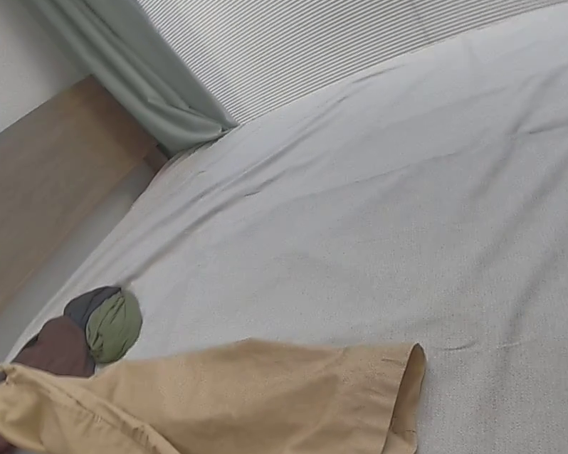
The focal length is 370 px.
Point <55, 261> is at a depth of 105.5 centimetres.
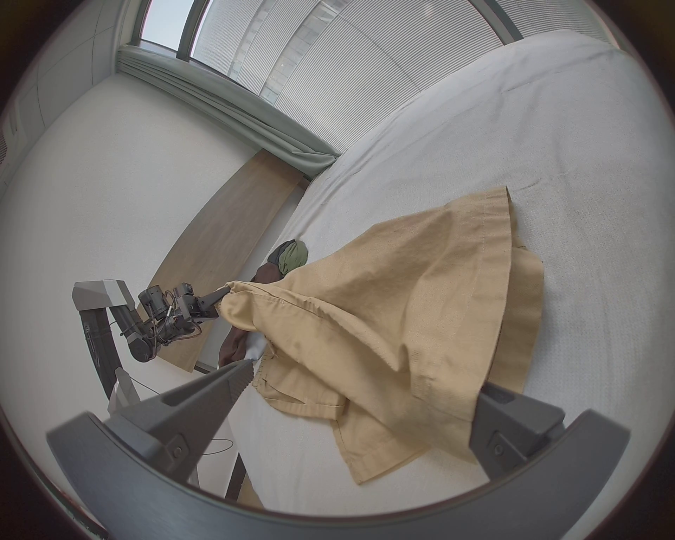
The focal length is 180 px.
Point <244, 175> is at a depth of 105.9 centimetres.
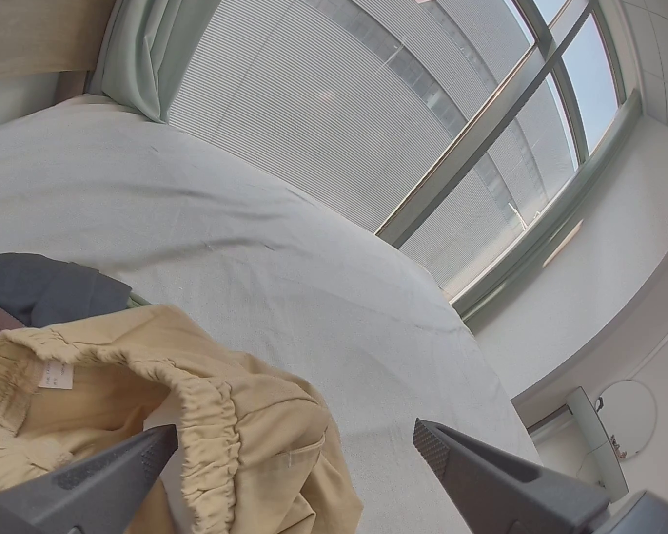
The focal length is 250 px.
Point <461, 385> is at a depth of 64.8 centimetres.
